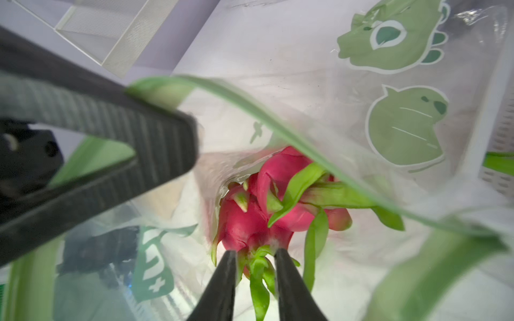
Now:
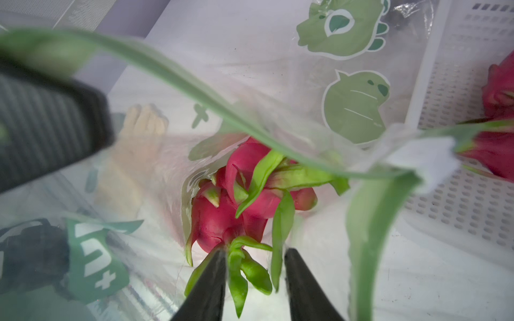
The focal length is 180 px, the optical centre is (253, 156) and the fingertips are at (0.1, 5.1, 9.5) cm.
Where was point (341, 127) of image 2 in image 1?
[388, 147]
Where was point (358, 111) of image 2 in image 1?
[408, 130]
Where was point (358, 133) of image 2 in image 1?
[408, 154]
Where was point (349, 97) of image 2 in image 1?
[399, 115]
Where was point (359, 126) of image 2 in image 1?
[410, 147]
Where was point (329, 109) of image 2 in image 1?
[375, 127]
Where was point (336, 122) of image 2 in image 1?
[382, 142]
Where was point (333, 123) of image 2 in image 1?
[379, 143]
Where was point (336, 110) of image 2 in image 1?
[383, 128]
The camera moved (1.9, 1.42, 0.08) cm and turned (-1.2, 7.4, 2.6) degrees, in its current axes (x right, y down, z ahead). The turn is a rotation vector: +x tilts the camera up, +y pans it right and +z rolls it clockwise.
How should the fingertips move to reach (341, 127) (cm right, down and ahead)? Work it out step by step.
In image 1: (388, 147)
Lens distortion: small
Corrected for the turn = (388, 147) rotated by (1.2, -7.4, -2.6) degrees = (354, 139)
Disparity in x = 354 − 341 = 13 px
Pixels from centre = 354 − 253 = 101 px
Depth = (focal length × move right − pixels from centre × move ahead) / disparity = (180 × 1.9 − 101 × 0.08) / 13 = (342 − 8.08) / 13 = 333.92 / 13 = 25.7 cm
Right of the camera ≈ 12.5 cm
Down from the camera ≈ -3.8 cm
From the fingertips = (right, down, depth) − fingertips = (12.5, -3.8, 25.7) − (0.1, 5.1, 9.5) = (12.4, -8.9, 16.2) cm
If I closed now, would that point be between the fingertips? no
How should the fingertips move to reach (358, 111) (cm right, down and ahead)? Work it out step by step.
In image 1: (408, 130)
Lens distortion: small
Corrected for the turn = (408, 130) rotated by (1.2, -7.4, -2.6) degrees = (371, 123)
Disparity in x = 371 − 358 = 13 px
Pixels from centre = 371 − 253 = 118 px
Depth = (focal length × move right − pixels from centre × move ahead) / disparity = (180 × 1.9 − 118 × 0.08) / 13 = (342 − 9.44) / 13 = 332.56 / 13 = 25.6 cm
Right of the camera ≈ 14.8 cm
Down from the camera ≈ -6.0 cm
From the fingertips = (right, down, depth) − fingertips = (14.8, -6.0, 25.6) − (0.1, 5.1, 9.5) = (14.7, -11.1, 16.1) cm
If I closed now, would that point be between the fingertips? no
